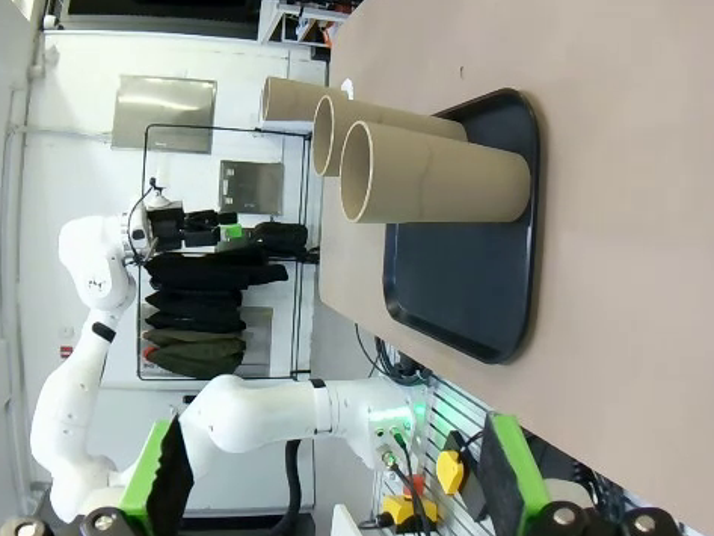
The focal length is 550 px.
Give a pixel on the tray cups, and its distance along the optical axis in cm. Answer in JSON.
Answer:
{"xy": [438, 175], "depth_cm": 43.7}

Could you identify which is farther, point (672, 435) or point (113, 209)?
point (113, 209)

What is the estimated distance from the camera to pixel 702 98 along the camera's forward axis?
29.4 centimetres

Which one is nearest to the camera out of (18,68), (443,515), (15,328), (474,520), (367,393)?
(474,520)

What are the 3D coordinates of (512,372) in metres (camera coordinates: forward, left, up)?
(0.497, -0.147, -0.097)

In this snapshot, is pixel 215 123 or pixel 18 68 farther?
pixel 215 123

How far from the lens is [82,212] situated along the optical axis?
150.27 inches

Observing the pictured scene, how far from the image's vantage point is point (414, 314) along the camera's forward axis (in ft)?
2.340

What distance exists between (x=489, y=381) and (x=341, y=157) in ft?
0.857

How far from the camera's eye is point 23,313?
376.0cm

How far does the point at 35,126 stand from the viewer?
3578 mm

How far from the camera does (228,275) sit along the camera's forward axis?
12.740ft

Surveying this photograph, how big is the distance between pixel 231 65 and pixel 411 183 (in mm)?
4044

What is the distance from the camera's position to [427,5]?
686 mm

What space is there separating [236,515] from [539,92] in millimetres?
4914

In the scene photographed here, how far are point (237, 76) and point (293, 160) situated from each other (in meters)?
0.817

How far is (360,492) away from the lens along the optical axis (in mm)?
3382

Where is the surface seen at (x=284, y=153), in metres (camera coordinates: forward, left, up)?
(4.279, 0.571, 0.917)
